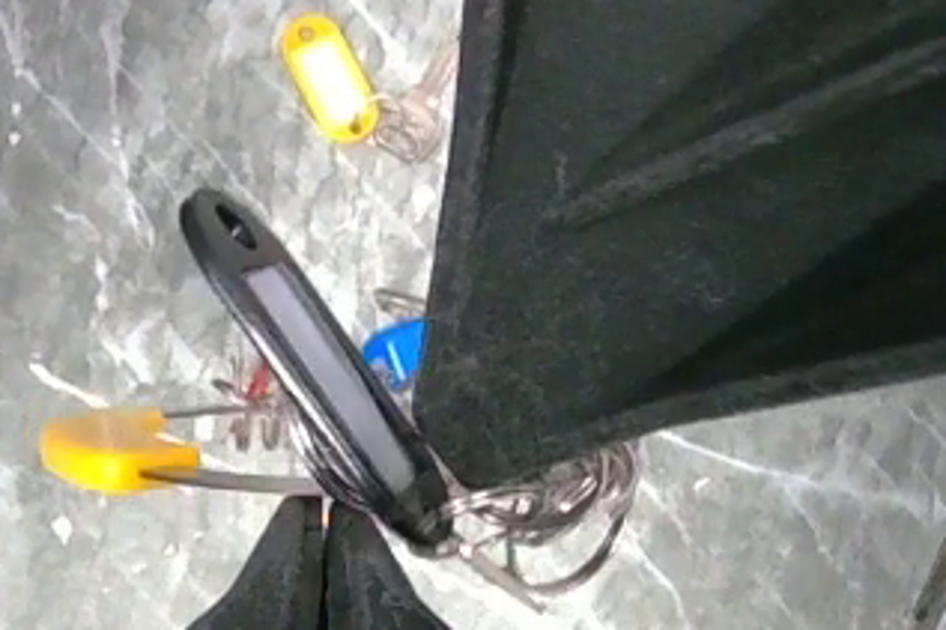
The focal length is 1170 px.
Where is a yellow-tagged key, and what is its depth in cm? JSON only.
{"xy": [329, 79], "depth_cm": 41.5}
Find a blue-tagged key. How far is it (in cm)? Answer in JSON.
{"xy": [395, 347], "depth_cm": 40.5}
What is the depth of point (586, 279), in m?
0.111
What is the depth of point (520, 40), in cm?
10.1
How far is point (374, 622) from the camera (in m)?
0.103
